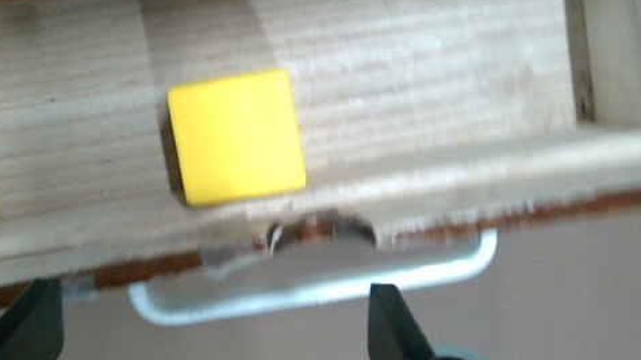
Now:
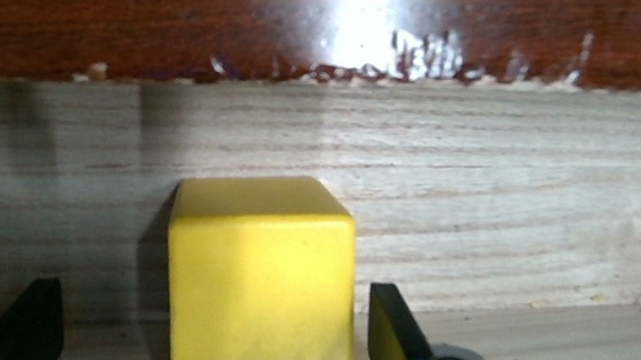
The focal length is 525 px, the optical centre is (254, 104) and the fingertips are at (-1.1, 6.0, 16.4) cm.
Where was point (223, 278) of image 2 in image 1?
[207, 121]
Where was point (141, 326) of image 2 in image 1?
[172, 191]
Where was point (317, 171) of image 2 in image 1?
[278, 63]
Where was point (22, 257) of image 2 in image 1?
[84, 156]
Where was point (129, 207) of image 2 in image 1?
[150, 110]
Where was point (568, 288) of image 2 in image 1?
[489, 125]
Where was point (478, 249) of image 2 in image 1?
[411, 104]
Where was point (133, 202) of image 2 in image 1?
[152, 105]
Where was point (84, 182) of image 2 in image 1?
[117, 96]
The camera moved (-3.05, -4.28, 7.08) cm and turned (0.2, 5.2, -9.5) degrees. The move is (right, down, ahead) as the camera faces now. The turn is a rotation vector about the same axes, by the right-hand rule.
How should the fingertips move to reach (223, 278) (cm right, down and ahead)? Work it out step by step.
Match in image 1: (207, 121)
Lens distortion: small
Without the rotation = (207, 121) rotated by (-0.2, -5.2, 9.5) degrees = (156, 111)
Parallax in y = 111 - 278 = -167 px
Pixels from centre = 111 - 104 = 7 px
Depth = (focal length × move down - pixels from centre × move ahead) / parallax = (525 × (-4.28) - 7 × 7.08) / (-167) = (-2247 - 49.56) / (-167) = -2296.56 / (-167) = 13.8 cm
Right of the camera = (x - centre x) × depth / focal length = (223 - 254) × 13.8 / 525 = -0.8 cm
Down from the camera = (y - centre y) × depth / focal length = (278 - 104) × 13.8 / 525 = 4.6 cm
From the fingertips = (right, down, depth) - fingertips = (-0.8, 4.6, 13.8) - (-1.1, 6.0, 16.4) = (0.3, -1.4, -2.6) cm
Between the fingers? maybe
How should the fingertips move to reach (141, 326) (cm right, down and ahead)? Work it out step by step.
Match in image 1: (172, 191)
Lens distortion: small
Without the rotation = (172, 191) rotated by (-0.2, -5.2, 9.5) degrees = (109, 176)
Parallax in y = 176 - 326 = -150 px
Pixels from centre = 176 - 104 = 72 px
Depth = (focal length × move down - pixels from centre × move ahead) / parallax = (525 × (-4.28) - 72 × 7.08) / (-150) = (-2247 - 509.76) / (-150) = -2756.76 / (-150) = 18.4 cm
Right of the camera = (x - centre x) × depth / focal length = (141 - 254) × 18.4 / 525 = -4.0 cm
Down from the camera = (y - centre y) × depth / focal length = (326 - 104) × 18.4 / 525 = 7.8 cm
From the fingertips = (right, down, depth) - fingertips = (-4.0, 7.8, 18.4) - (-1.1, 6.0, 16.4) = (-2.9, 1.8, 2.0) cm
Between the fingers? no
